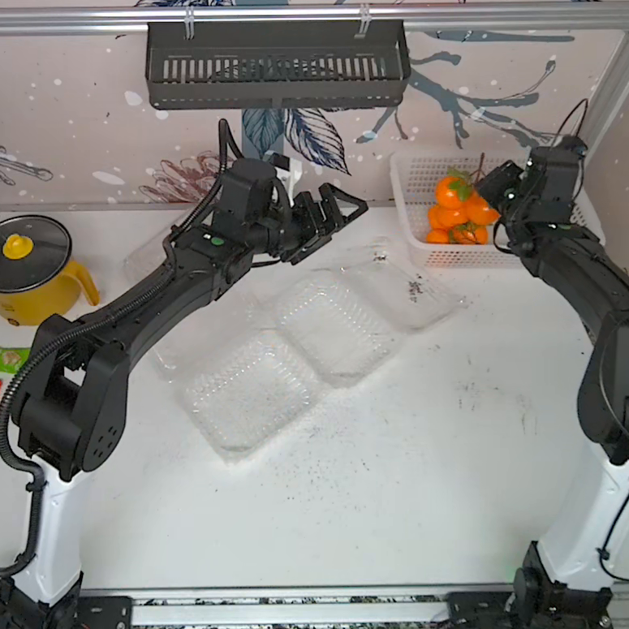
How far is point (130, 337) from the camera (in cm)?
55.7
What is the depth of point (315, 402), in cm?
94.7
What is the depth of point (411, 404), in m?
0.950
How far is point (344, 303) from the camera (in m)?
1.053
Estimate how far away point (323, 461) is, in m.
0.890
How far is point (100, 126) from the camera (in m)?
1.131
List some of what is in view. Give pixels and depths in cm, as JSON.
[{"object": "yellow pot with black lid", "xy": [28, 273], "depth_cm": 105.0}]
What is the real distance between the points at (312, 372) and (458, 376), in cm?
25.6
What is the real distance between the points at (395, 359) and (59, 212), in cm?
73.7
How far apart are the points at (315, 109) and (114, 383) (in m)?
0.760
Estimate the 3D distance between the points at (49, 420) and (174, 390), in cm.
39.6
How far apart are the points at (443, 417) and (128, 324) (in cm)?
59.5
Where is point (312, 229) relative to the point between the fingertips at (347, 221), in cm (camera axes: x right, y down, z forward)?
-6.3, 1.5, -8.7
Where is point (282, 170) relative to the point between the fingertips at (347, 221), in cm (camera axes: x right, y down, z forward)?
-9.8, -7.1, -2.5
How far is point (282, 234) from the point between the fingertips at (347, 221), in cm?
13.7
